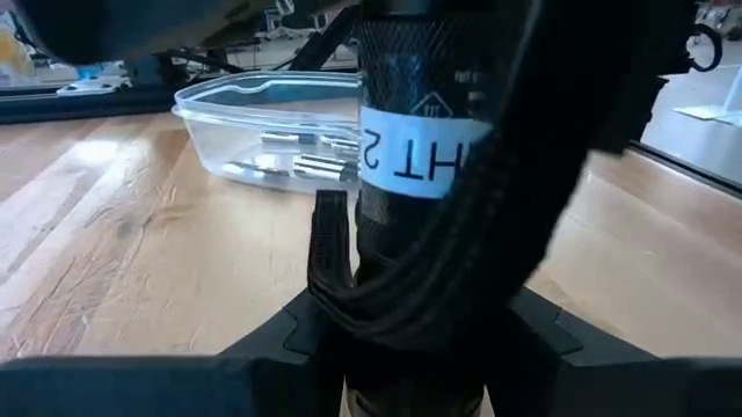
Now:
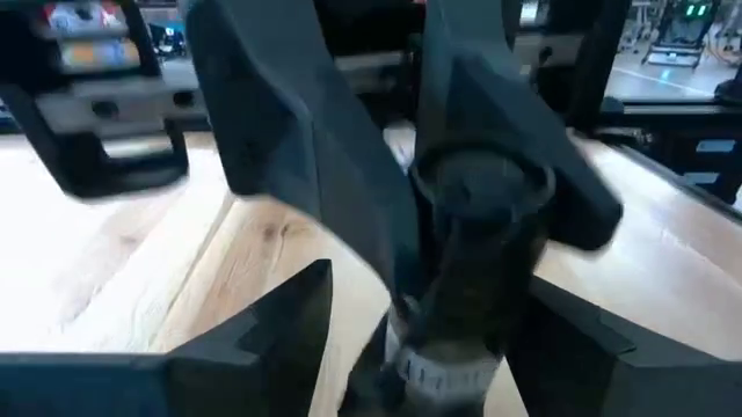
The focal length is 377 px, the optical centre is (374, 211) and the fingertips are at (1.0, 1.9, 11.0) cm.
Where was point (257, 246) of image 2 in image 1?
[107, 243]
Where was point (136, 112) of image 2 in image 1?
out of view
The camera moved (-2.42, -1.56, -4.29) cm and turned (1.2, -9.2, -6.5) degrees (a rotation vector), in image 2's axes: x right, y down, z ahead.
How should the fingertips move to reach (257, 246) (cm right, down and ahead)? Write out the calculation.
In image 1: (107, 243)
Lens distortion: small
Without the rotation = (107, 243) rotated by (-1.2, 9.2, 6.5) degrees = (187, 223)
Shift in x = 187 - 257 = -70 px
Pixels from centre = 187 - 374 = -187 px
Depth = (focal length * move right - pixels from centre * move ahead) / shift = (377 * (-2.42) - (-187) * (-4.29)) / (-70) = (-912.34 - 802.23) / (-70) = -1714.57 / (-70) = 24.5 cm
Right of the camera = (x - centre x) * depth / focal length = (257 - 374) * 24.5 / 377 = -7.6 cm
Down from the camera = (y - centre y) * depth / focal length = (246 - 211) * 24.5 / 377 = 2.3 cm
Offset = (right, down, depth) - fingertips = (-7.6, 2.3, 24.5) - (1.0, 1.9, 11.0) = (-8.6, 0.4, 13.5) cm
Between the fingers? no
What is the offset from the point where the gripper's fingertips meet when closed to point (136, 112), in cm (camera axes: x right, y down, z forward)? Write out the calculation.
In image 1: out of view, so can't triangulate
Depth ≈ 11.6 cm
Right of the camera = (x - centre x) * depth / focal length = (136 - 374) * 11.6 / 377 = -7.3 cm
Down from the camera = (y - centre y) * depth / focal length = (112 - 211) * 11.6 / 377 = -3.0 cm
Offset = (right, down, depth) - fingertips = (-7.3, -3.0, 11.6) - (1.0, 1.9, 11.0) = (-8.3, -4.9, 0.6) cm
Between the fingers? no
